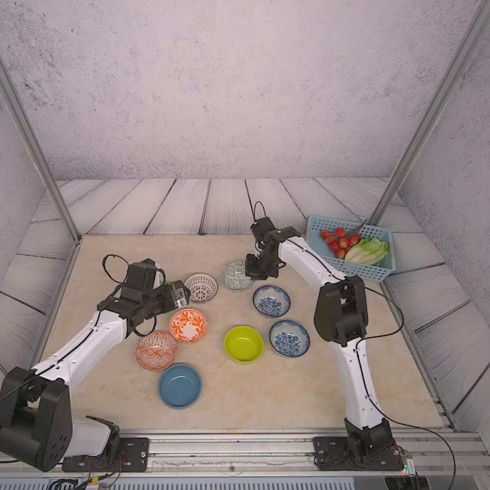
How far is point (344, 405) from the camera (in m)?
0.68
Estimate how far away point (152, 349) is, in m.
0.91
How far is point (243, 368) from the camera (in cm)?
89.3
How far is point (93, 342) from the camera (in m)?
0.52
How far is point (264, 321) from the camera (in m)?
0.98
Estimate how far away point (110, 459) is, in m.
0.66
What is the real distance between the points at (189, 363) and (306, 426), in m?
0.35
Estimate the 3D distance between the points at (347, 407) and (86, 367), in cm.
55.4
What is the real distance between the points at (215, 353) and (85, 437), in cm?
44.5
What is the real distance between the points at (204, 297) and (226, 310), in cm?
8.8
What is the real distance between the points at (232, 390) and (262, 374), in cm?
9.9
